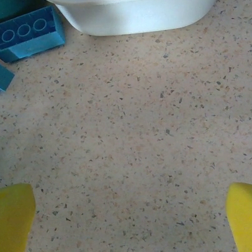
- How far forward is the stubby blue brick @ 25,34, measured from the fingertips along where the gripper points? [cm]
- 16.8 centimeters.
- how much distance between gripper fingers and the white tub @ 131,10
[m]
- 0.138 meters.
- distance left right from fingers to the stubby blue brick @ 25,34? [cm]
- Left by 9.7 centimeters.
